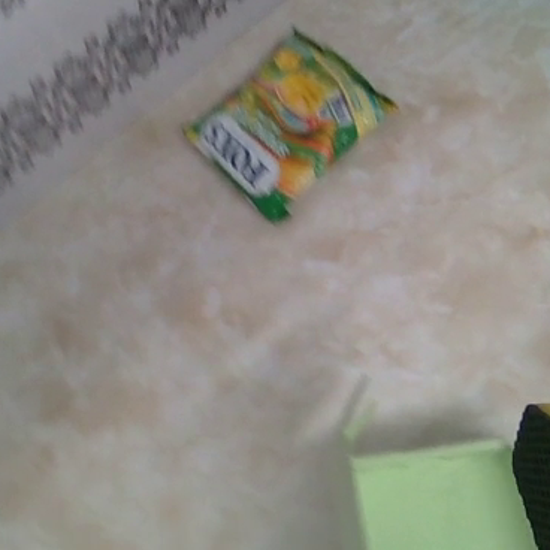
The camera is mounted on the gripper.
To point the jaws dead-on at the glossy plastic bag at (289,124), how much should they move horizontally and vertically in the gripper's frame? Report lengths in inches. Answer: 1.3 right and 3.1 down
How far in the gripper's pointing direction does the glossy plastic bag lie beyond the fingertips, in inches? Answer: 16.1
